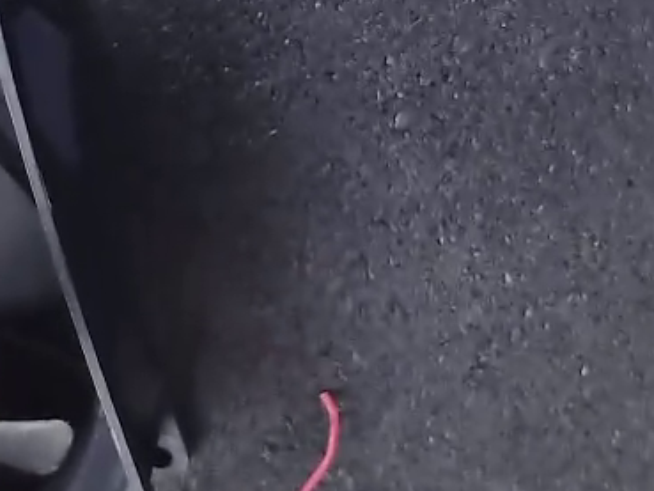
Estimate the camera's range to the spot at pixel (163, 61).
138mm
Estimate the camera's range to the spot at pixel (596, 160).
145mm
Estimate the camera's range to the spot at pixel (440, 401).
157mm
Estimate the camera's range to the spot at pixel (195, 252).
147mm
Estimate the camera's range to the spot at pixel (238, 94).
140mm
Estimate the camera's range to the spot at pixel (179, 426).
157mm
